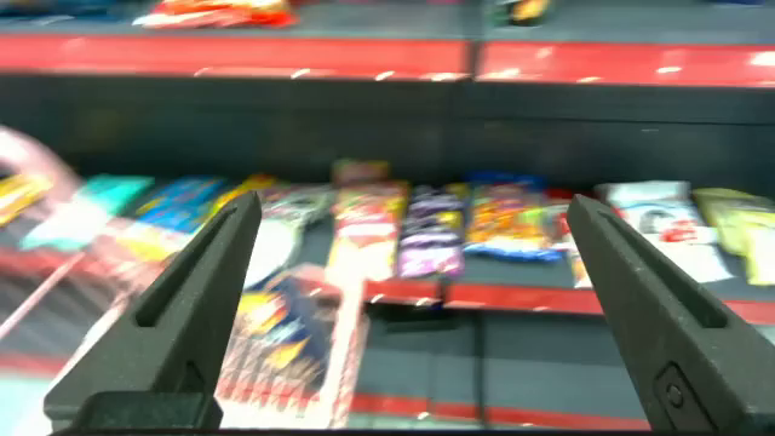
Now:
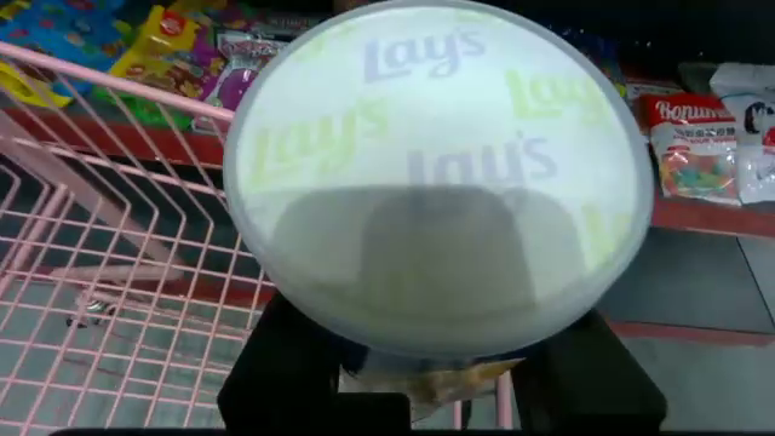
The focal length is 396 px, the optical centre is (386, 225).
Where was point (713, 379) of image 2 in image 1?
out of view
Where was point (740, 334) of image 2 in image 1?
out of view
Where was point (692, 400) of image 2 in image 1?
out of view
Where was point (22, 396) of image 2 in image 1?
out of view
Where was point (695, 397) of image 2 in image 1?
out of view
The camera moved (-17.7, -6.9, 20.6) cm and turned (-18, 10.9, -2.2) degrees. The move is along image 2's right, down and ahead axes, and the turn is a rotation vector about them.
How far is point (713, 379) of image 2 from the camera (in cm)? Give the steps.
In image 1: out of view, so can't triangulate
Estimated depth ≈ 100.3 cm
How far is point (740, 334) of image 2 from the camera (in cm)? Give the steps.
In image 1: out of view, so can't triangulate
Estimated depth ≈ 97.9 cm
